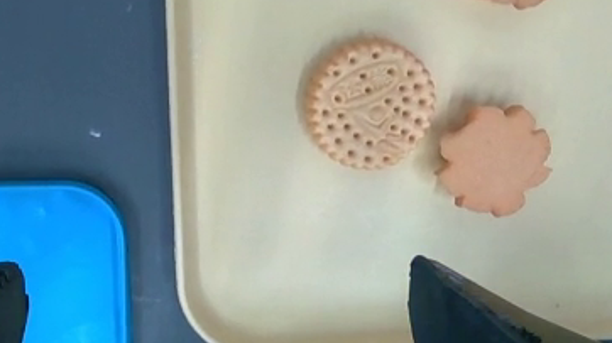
Would the claim 'the flower-shaped orange cookie @ (x=496, y=156) sits to the left of the round dotted orange cookie @ (x=367, y=102) from the camera's view' be accurate?
=> no
Would the flower-shaped orange cookie @ (x=496, y=156) have to move rightward in the picture to reach its centre?
=> no
